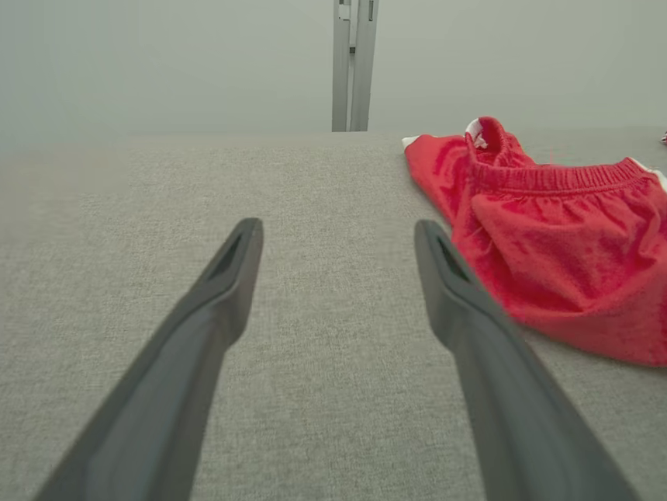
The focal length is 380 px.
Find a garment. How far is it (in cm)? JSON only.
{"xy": [590, 244], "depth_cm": 20.1}
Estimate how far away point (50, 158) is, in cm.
42.2
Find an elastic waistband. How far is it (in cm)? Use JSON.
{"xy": [534, 178], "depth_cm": 23.6}
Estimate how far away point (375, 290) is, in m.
0.25
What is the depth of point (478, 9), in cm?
72.9
